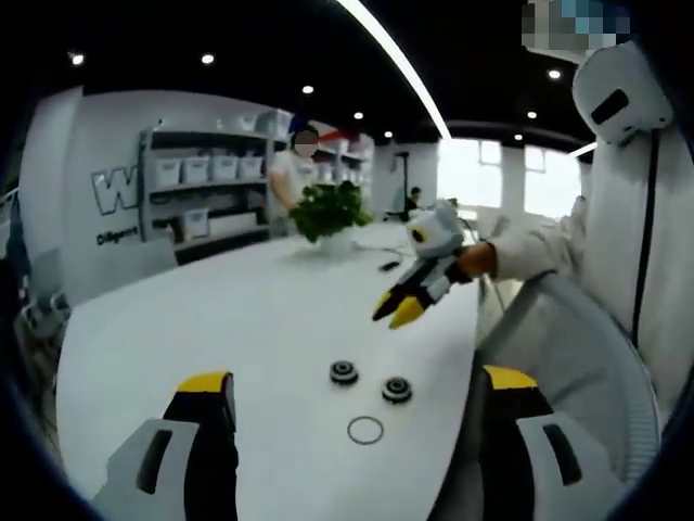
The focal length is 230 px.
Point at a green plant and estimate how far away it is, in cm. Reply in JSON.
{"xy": [326, 211], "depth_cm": 90.2}
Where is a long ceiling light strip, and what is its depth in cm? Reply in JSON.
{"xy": [413, 76], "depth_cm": 200.3}
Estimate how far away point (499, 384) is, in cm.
7.9
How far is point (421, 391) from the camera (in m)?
0.293
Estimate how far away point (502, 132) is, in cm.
369.0
